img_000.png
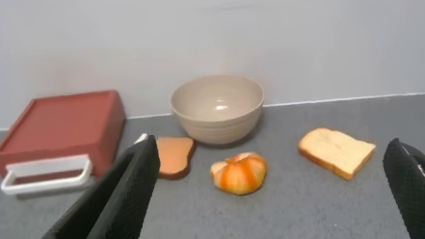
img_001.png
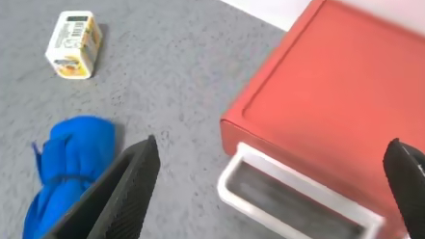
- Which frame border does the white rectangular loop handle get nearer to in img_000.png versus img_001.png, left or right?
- Left
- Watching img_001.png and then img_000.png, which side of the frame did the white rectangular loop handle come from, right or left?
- Right
